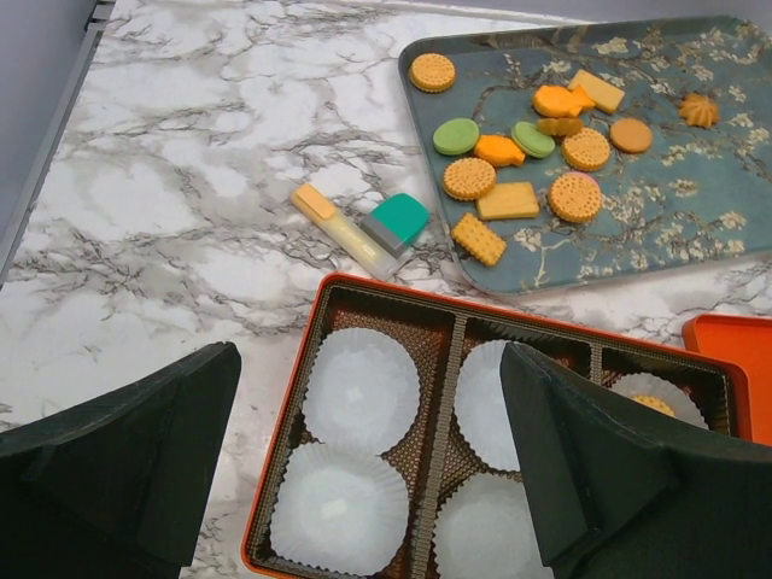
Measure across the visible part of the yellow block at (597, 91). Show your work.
Physical span ≈ 5.6 cm
Edges: (573, 77), (618, 104)
Apparent span = √((618 - 573)² + (104 - 77)²) = 52 px
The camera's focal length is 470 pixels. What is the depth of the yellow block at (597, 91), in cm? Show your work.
Distance = focal length · physical span / apparent span = 470 · 5.6 / 52 = 50.6 cm
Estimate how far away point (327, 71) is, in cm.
50.4
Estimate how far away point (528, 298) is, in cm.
41.5
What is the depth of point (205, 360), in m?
0.124
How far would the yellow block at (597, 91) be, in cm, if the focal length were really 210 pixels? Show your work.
Distance = focal length · physical span / apparent span = 210 · 5.6 / 52 = 22.6 cm
